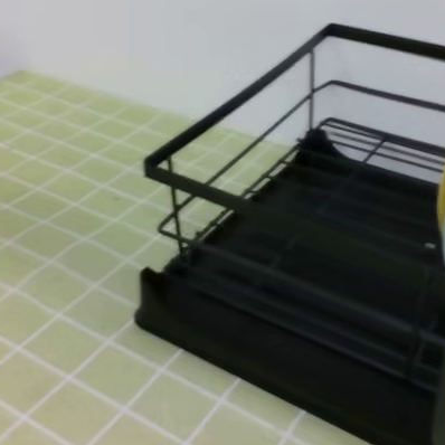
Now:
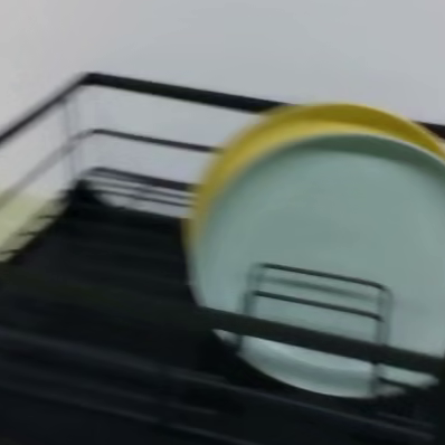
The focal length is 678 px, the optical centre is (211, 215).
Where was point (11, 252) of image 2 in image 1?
[252, 192]
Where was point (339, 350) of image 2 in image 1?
out of view
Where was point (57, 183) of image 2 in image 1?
[295, 132]
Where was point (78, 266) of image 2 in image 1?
[315, 211]
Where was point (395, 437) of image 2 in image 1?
out of view
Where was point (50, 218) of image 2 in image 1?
[284, 164]
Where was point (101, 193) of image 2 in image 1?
[335, 145]
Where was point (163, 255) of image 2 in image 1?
[400, 209]
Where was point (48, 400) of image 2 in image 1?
[289, 334]
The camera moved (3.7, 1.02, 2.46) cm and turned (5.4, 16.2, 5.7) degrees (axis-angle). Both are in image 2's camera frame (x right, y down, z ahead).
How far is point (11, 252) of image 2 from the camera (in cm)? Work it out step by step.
Same point in image 1: (252, 192)
Lens distortion: small
Corrected for the turn = (252, 192) rotated by (-5.4, -16.2, -5.7) degrees = (59, 262)
Shift in x = 59 - 11 = 48 px
Pixels from centre = 59 - 211 = -152 px
Depth = (focal length × move right - pixels from centre × move ahead) / shift = (678 × 3.7 - (-152) × 2.46) / 48 = (2508.6 - (-373.92)) / 48 = 2882.52 / 48 = 60.1 cm
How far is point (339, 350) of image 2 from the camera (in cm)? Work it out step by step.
Same point in image 1: out of view, so can't triangulate
Depth ≈ 35.0 cm
